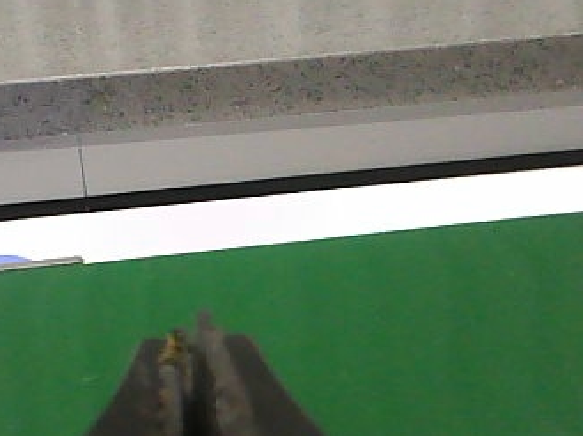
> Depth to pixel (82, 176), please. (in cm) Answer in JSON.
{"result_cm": 56}
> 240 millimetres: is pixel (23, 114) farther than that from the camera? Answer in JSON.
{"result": true}
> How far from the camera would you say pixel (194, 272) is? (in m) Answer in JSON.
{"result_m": 0.36}
